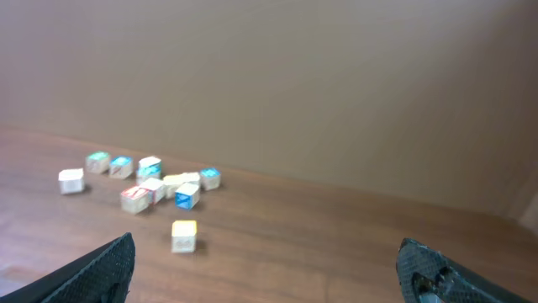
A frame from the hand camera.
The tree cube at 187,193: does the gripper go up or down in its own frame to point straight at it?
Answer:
down
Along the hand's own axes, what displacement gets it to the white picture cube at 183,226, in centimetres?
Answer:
left 11.6 cm, then down 18.2 cm, then forward 22.7 cm
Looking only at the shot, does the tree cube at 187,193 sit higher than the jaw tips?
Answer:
yes
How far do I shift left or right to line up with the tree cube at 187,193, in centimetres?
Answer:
left 13.6 cm
